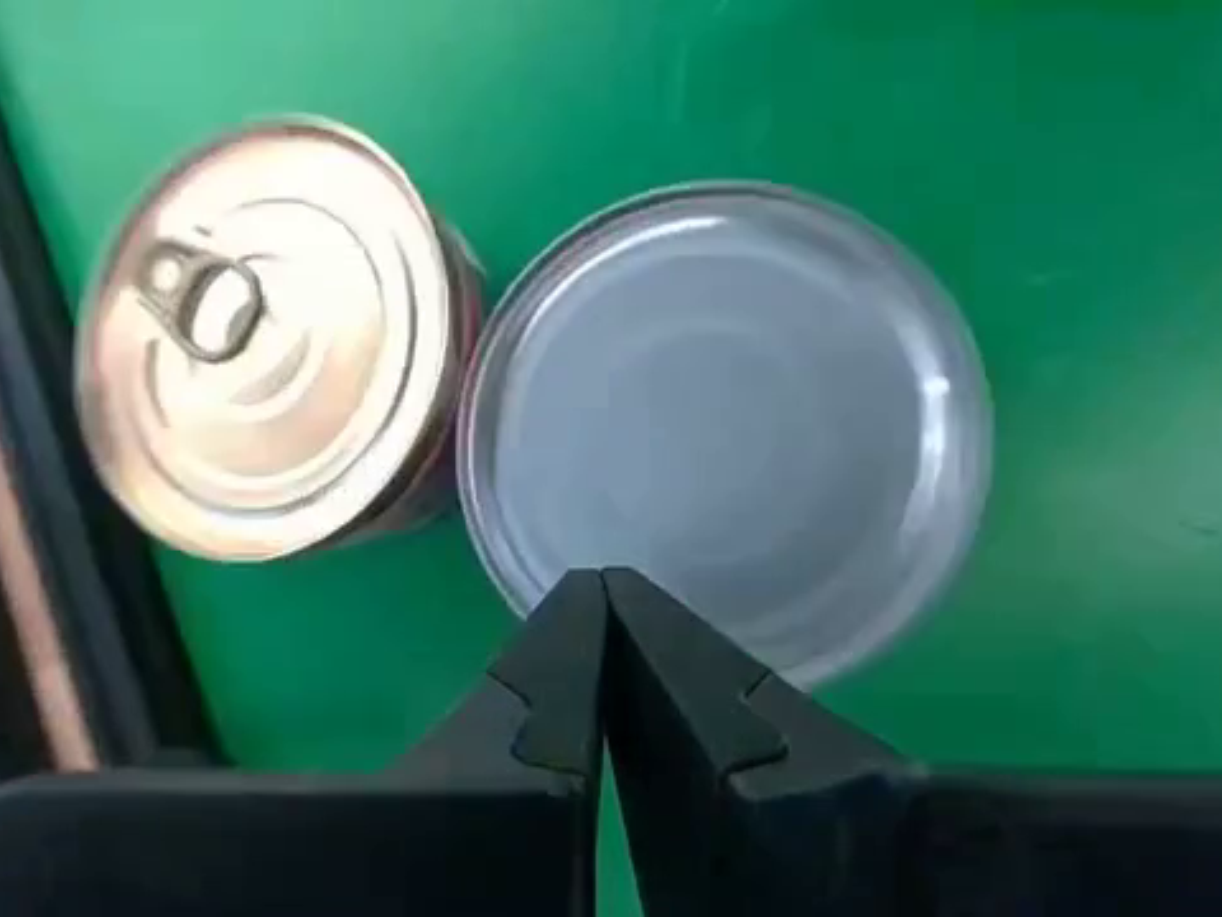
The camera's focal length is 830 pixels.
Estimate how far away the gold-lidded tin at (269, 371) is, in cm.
13.7
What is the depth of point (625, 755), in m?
0.088
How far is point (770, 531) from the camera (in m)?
0.114
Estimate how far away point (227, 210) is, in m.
0.143
